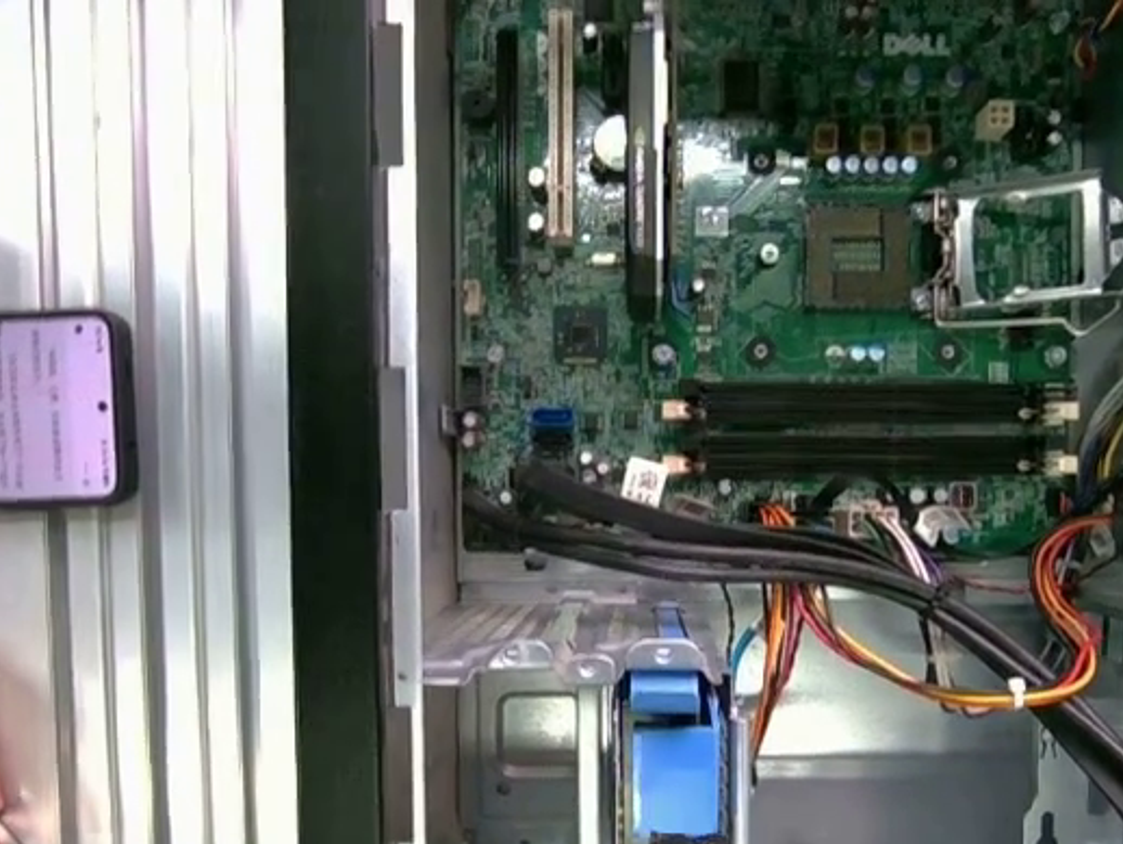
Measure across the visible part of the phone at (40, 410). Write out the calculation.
Real size ~ 7.7 cm
Opposite edges: (37, 313), (44, 506)
Apparent size = sqrt((44 - 37)**2 + (506 - 313)**2) = 193 px
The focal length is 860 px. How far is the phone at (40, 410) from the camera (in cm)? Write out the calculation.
Distance from the camera = focal length * real size / apparent size = 860 * 7.7 / 193 = 34.3 cm
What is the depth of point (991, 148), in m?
0.336
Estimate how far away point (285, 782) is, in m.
0.362
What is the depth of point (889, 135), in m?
0.335
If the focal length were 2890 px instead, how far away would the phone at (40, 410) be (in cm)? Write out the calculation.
Distance from the camera = focal length * real size / apparent size = 2890 * 7.7 / 193 = 115.3 cm
